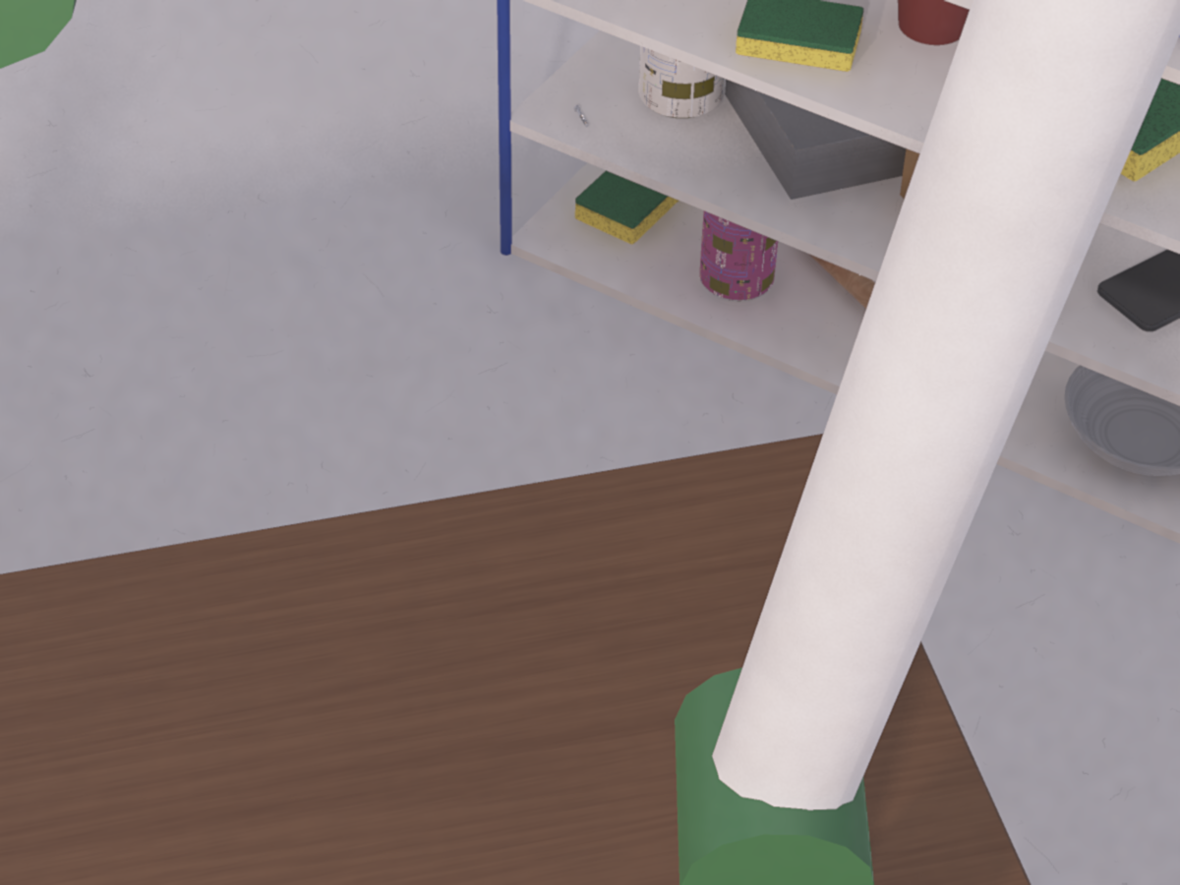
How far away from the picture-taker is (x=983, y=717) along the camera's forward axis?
1.93 metres

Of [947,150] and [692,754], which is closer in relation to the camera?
[947,150]

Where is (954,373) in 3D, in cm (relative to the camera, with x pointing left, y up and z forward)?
(-8.8, 1.7, 56.1)

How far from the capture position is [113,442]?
212.9cm

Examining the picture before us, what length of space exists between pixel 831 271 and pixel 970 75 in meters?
1.77

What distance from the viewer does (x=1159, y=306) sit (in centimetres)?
202.3

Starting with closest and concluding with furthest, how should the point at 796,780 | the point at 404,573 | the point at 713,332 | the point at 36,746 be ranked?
the point at 796,780 < the point at 36,746 < the point at 404,573 < the point at 713,332

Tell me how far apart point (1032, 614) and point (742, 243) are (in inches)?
18.07

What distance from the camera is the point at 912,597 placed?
623mm

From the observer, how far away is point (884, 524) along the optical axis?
0.60m

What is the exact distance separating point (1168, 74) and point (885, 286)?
4.203 feet

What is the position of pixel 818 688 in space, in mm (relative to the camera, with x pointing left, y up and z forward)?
(-64, -69, 650)

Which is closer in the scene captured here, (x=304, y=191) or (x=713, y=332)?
(x=713, y=332)

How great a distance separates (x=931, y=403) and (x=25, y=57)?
24.4cm

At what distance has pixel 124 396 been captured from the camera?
2.17m

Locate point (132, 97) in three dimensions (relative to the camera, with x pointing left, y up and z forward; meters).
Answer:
(0.492, 0.371, 2.491)

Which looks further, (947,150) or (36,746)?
(36,746)

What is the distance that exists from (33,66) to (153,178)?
0.24m

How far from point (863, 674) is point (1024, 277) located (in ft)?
0.49

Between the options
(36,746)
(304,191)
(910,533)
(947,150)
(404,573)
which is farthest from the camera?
(304,191)

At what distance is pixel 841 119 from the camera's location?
6.482ft

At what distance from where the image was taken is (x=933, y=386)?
22.25 inches

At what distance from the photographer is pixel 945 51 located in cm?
203.3
